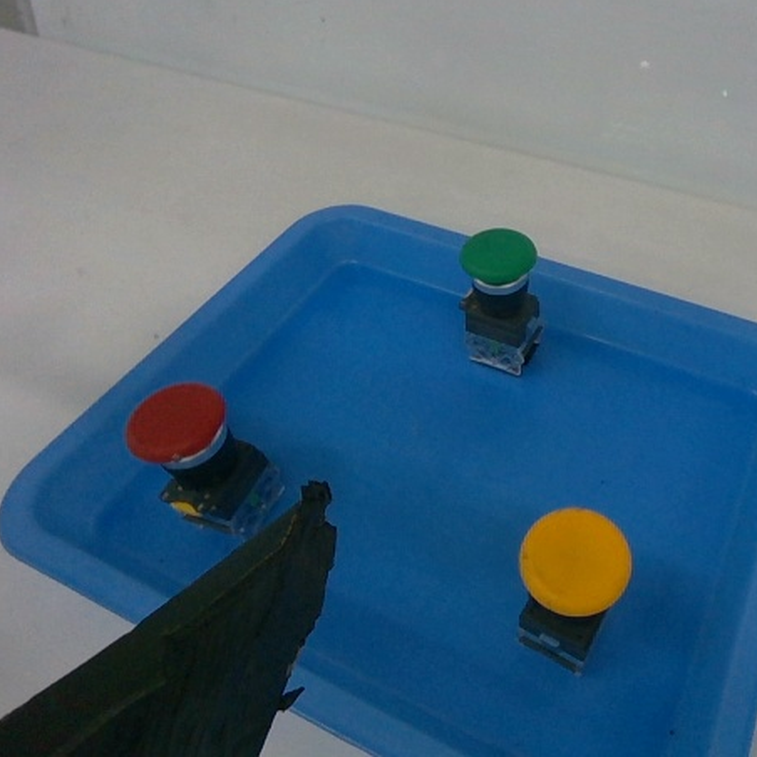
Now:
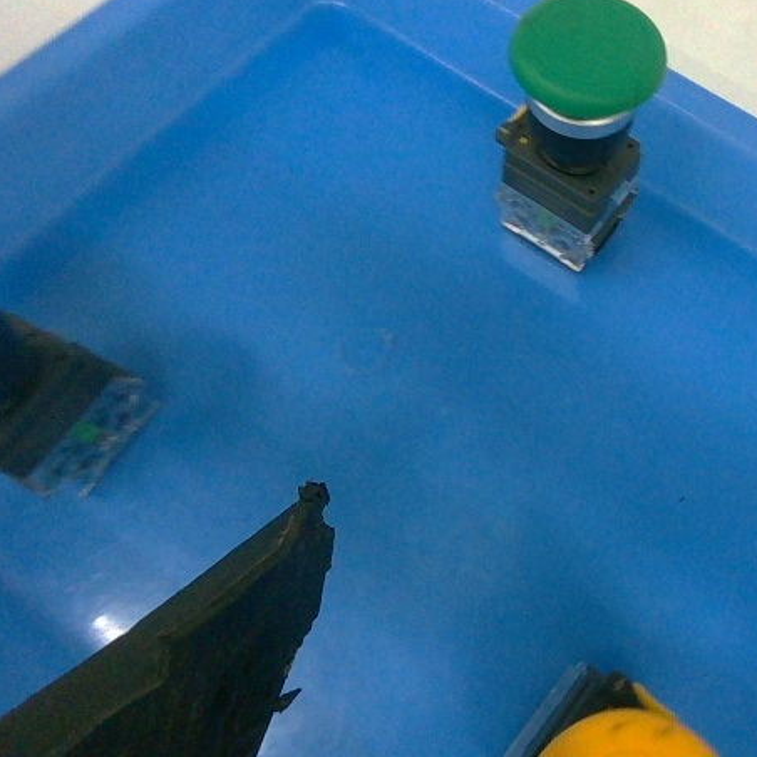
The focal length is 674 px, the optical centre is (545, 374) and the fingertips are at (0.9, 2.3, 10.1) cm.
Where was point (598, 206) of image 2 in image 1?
[521, 331]
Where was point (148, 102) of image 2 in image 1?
[254, 329]
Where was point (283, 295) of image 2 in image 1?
[350, 416]
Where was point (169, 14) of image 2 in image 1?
[262, 283]
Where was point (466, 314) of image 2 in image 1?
[458, 409]
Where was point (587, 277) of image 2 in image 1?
[525, 378]
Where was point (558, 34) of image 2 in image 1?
[480, 247]
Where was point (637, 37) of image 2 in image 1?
[519, 242]
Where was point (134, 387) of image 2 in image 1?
[275, 473]
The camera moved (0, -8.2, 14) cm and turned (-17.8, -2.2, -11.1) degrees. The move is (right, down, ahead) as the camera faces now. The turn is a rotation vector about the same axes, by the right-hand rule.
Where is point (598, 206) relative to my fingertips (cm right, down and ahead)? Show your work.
In image 1: (521, 331)
Lens distortion: small
With the camera's turn undone = (521, 331) rotated by (17.8, 2.2, 11.1) degrees = (577, 109)
Parallax in y = 109 - 206 = -97 px
Pixels from centre = 109 - 374 = -265 px
Depth = (focal length · move down - pixels from centre · move ahead) / parallax = (674 · (-8.2) - (-265) · 14) / (-97) = (-5526.8 - (-3710)) / (-97) = -1816.8 / (-97) = 18.7 cm
Right of the camera = (x - centre x) · depth / focal length = (598 - 545) · 18.7 / 674 = 1.5 cm
Down from the camera = (y - centre y) · depth / focal length = (206 - 374) · 18.7 / 674 = -4.7 cm
Offset = (right, down, depth) - fingertips = (1.5, -4.7, 18.7) - (0.9, 2.3, 10.1) = (0.6, -7.0, 8.6) cm
Is that point where the fingertips would close? no
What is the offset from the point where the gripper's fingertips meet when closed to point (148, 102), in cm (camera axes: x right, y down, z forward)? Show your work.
In image 1: (254, 329)
Lens distortion: small
With the camera's turn undone = (254, 329) rotated by (17.8, 2.2, 11.1) degrees = (297, 52)
Parallax in x = 297 - 148 = 149 px
Pixels from centre = 297 - 545 = -248 px
Depth = (focal length · move right - pixels from centre · move ahead) / parallax = (674 · 0 - (-248) · 14) / 149 = (0 - (-3472)) / 149 = 3472 / 149 = 23.3 cm
Right of the camera ≈ -13.9 cm
Down from the camera ≈ -9.5 cm
Offset = (right, down, depth) - fingertips = (-13.9, -9.5, 23.3) - (0.9, 2.3, 10.1) = (-14.8, -11.8, 13.2) cm
Is that point where the fingertips would close? no
